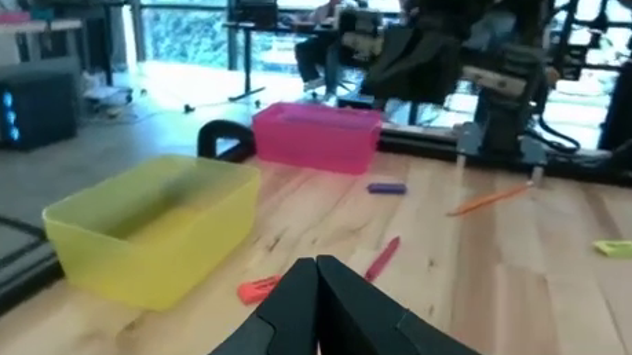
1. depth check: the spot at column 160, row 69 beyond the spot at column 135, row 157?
yes
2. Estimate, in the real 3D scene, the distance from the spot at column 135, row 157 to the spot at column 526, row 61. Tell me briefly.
Approximately 291.1 centimeters.
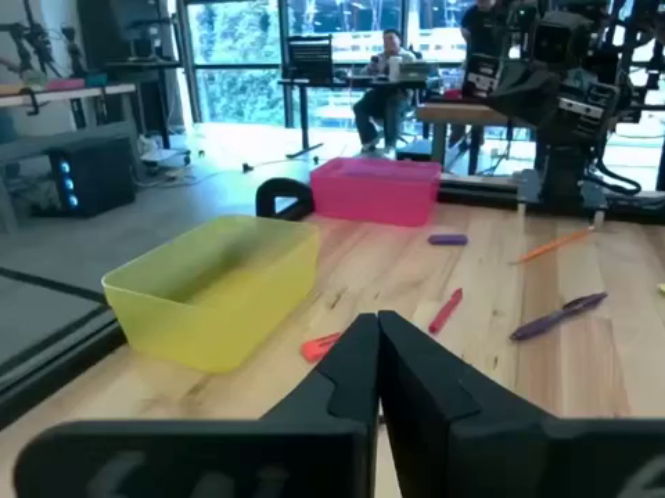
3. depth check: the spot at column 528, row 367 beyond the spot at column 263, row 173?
no
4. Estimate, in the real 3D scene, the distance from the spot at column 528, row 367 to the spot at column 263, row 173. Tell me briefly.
Approximately 368.8 centimeters.
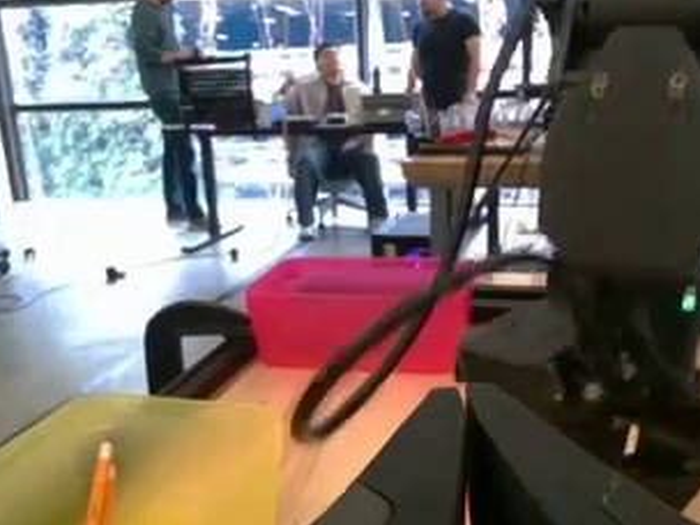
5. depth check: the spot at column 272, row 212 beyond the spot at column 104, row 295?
yes
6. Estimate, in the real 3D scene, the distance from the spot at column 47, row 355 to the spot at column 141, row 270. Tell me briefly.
Approximately 115.5 centimeters.
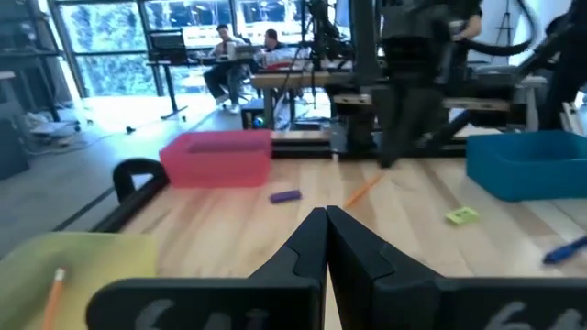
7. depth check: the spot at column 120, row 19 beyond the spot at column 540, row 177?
yes
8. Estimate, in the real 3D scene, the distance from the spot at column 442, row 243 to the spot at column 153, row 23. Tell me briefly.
Approximately 425.0 centimeters.
